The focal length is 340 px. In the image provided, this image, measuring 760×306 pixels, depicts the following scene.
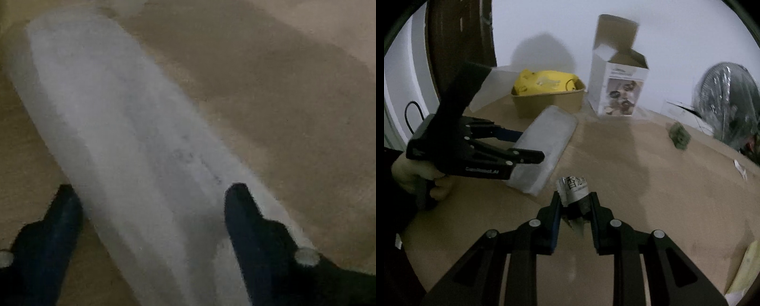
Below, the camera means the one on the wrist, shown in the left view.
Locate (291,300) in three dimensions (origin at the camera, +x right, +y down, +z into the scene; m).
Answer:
(0.024, 0.034, 0.070)

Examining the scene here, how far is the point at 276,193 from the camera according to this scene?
0.149 m

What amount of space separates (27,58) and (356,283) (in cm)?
17.1

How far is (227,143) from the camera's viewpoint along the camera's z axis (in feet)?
0.519

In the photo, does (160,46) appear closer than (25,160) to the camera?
No

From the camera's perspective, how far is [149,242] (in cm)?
12.6

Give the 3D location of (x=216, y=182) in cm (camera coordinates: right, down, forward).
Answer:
(1.2, 1.2, 13.9)

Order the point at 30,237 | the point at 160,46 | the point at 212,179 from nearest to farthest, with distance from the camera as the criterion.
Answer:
the point at 30,237, the point at 212,179, the point at 160,46

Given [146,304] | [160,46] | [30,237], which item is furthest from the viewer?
[160,46]

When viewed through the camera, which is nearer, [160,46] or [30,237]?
[30,237]

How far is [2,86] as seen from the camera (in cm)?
15.2

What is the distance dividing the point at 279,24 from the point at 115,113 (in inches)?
5.57

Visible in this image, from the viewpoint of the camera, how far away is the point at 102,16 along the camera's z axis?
7.53 inches

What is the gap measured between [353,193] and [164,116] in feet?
0.332

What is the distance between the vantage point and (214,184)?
139 millimetres

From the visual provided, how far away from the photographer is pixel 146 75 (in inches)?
6.50

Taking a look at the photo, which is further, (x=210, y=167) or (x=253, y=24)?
(x=253, y=24)

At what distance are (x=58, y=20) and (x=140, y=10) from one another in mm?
53

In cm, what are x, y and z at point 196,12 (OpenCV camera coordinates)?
(0.7, -9.1, 21.0)

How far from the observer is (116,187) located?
13.3 cm

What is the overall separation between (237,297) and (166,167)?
59 mm

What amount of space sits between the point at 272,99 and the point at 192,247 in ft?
0.308

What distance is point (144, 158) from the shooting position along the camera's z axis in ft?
0.459
